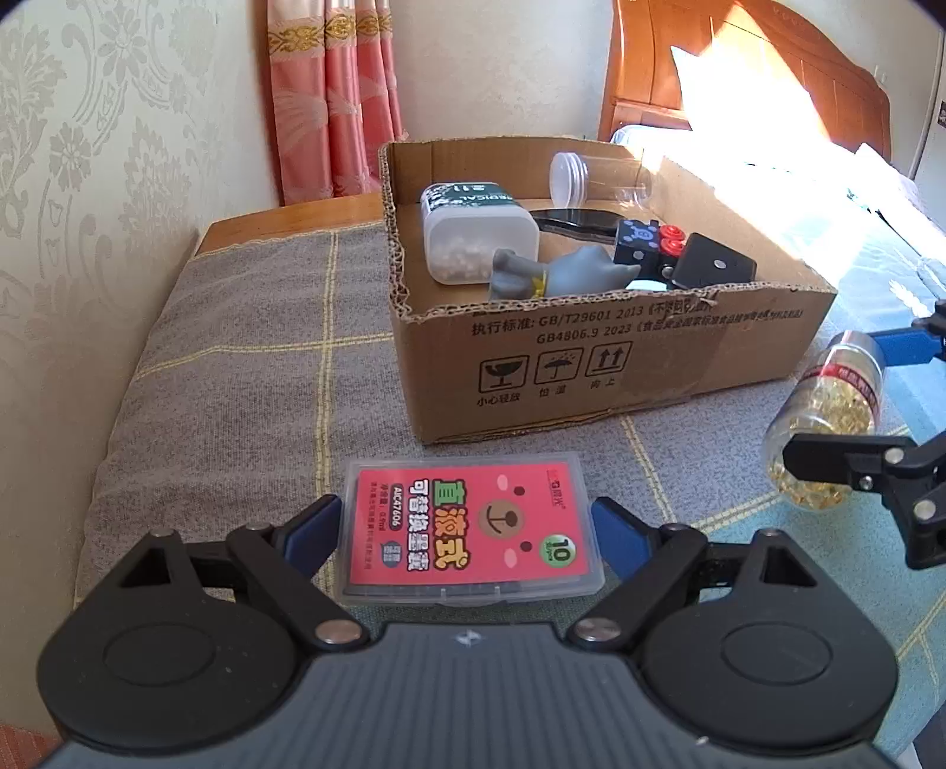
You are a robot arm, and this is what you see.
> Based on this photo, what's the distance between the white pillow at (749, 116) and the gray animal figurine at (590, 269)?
It's about 144.2 centimetres.
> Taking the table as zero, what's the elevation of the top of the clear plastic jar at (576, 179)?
Its top is 6.1 centimetres up.
